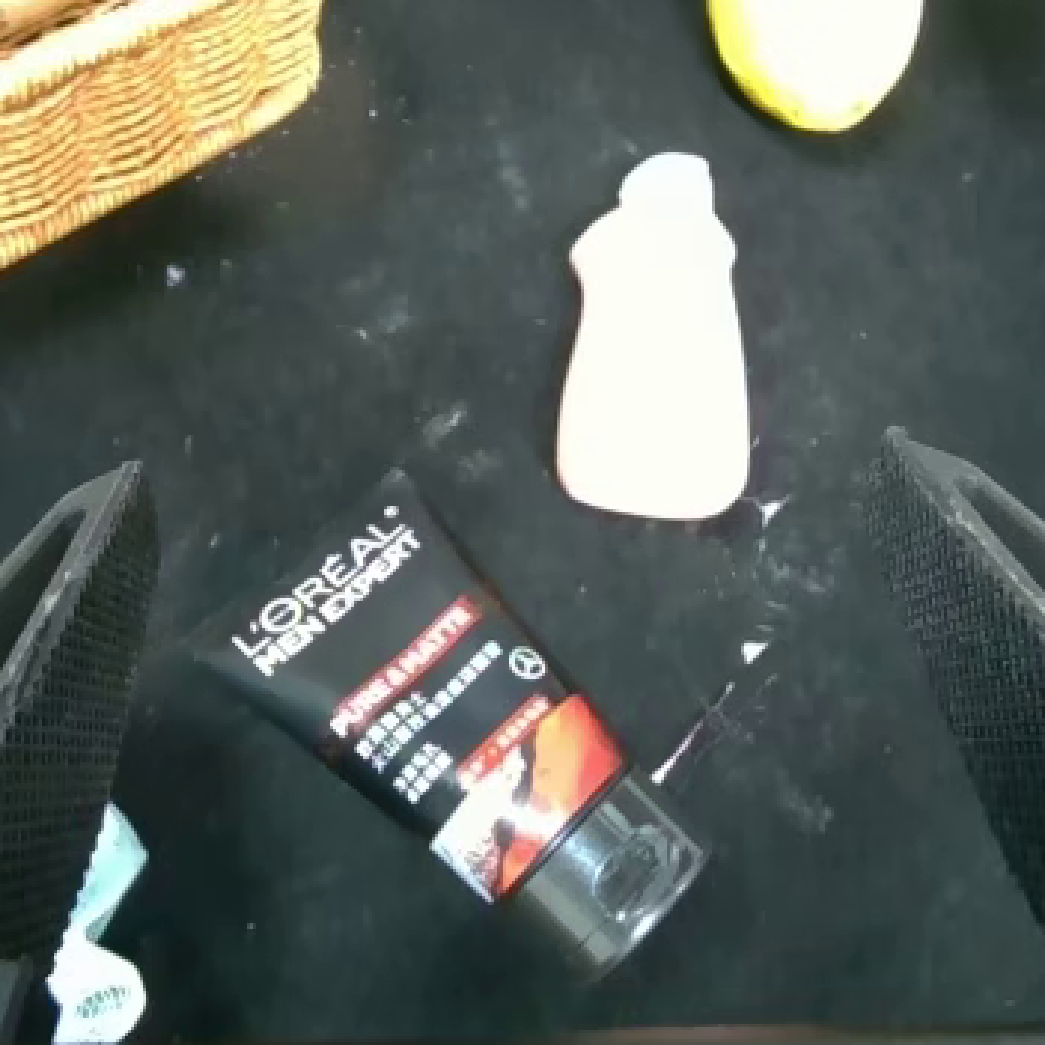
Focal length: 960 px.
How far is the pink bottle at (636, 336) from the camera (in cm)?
28.9
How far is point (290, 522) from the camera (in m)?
0.262
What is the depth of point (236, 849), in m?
0.236
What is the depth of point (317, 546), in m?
0.261
